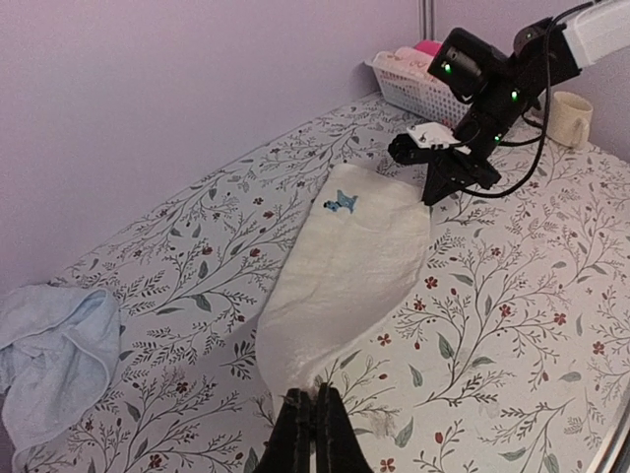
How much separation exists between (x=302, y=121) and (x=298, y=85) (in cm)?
8.3

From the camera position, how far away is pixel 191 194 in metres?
0.571

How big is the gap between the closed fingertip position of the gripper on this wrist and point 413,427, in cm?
23.9

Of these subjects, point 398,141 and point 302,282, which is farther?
point 302,282

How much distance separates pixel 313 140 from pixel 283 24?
23.2 centimetres

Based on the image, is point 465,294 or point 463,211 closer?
point 465,294

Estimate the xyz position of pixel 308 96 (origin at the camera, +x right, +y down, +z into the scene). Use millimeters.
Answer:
(-7, -280, 655)

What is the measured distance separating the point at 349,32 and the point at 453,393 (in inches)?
26.76

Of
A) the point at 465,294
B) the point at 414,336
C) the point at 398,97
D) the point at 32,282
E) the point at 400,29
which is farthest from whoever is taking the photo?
the point at 400,29

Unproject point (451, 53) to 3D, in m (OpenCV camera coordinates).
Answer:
(0.157, -0.200, 0.320)

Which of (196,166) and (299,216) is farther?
(196,166)

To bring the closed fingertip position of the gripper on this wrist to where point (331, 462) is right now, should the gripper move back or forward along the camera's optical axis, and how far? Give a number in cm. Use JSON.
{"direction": "back", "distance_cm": 3.6}

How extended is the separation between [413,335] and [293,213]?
25.0 centimetres

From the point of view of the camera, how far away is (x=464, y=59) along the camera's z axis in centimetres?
31.9

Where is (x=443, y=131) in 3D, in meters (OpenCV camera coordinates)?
(0.159, -0.121, 0.372)

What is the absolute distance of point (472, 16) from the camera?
0.636 metres

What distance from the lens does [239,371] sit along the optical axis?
13.17 inches

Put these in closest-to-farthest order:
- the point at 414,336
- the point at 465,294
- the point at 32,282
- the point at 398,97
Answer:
the point at 414,336, the point at 465,294, the point at 32,282, the point at 398,97

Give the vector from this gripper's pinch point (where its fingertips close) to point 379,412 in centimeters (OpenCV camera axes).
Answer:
(6.4, 12.0, 19.2)

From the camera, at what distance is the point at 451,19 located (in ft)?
2.253

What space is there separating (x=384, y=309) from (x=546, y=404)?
210 mm

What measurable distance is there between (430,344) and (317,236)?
20.1cm

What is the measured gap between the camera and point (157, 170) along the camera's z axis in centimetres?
52.8

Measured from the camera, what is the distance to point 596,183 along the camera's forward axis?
44.9 centimetres

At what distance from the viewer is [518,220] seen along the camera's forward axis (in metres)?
0.423

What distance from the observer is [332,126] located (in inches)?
26.23

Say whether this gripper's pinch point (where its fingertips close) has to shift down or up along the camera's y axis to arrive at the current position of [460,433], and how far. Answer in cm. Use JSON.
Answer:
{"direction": "down", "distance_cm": 13.6}
